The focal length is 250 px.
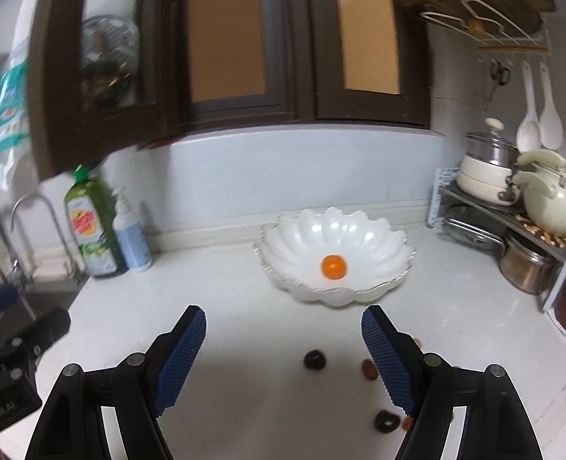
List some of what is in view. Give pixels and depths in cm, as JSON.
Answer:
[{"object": "scalloped bowl", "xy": [362, 240], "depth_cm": 51.6}, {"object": "white bowl", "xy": [300, 240], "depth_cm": 53.4}]

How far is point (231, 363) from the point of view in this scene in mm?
293

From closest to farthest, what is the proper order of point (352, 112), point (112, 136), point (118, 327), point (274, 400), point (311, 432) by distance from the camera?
1. point (311, 432)
2. point (274, 400)
3. point (112, 136)
4. point (118, 327)
5. point (352, 112)

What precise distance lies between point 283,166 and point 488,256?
0.546m

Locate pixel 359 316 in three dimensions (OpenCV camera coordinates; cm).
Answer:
(11.8, 13.2, 35.8)

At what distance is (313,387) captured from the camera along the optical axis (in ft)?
0.843

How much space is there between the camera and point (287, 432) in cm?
20.5

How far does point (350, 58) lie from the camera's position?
50.9cm

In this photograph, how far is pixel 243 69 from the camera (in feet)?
1.825

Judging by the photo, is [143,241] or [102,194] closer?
[102,194]

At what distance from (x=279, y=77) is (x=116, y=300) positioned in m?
0.647

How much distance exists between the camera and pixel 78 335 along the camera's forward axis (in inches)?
12.22

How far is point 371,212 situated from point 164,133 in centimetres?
51.6

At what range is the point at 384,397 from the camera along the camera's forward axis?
23.1 centimetres

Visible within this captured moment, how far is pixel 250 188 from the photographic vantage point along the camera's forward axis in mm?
549

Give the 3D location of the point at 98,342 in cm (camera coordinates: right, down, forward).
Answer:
(-31.0, 18.5, 30.6)

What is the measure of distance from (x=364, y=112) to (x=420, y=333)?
1.703 ft

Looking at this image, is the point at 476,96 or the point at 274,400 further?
the point at 476,96
